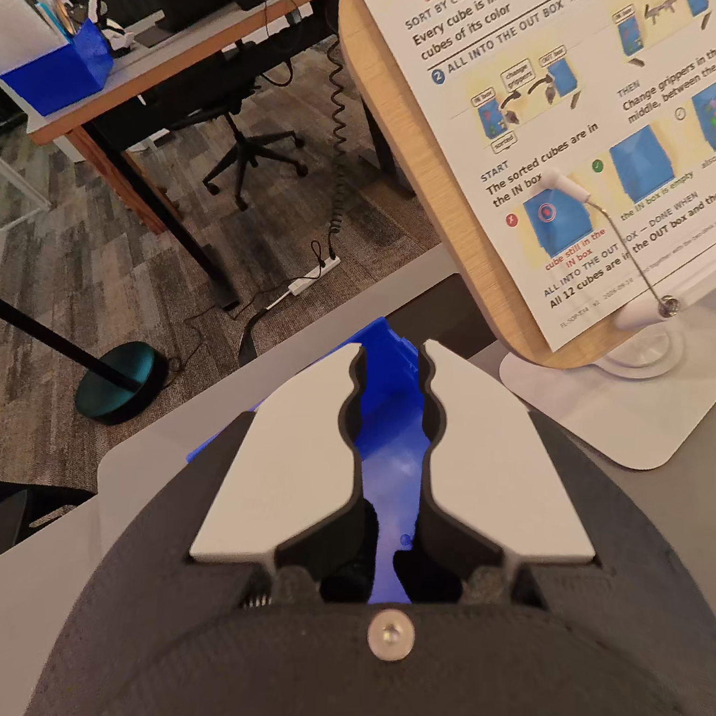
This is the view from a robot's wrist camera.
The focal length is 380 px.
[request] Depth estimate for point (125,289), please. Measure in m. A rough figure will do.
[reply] roughly 2.2m
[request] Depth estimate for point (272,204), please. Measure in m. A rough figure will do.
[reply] roughly 2.2m
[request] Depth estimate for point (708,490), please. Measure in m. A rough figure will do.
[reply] roughly 0.3m
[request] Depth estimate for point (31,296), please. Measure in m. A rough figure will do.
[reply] roughly 2.5m
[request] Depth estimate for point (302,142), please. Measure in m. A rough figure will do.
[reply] roughly 2.5m
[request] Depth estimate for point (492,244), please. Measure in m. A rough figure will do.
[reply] roughly 0.2m
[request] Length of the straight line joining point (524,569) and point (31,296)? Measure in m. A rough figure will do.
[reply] roughly 3.2m
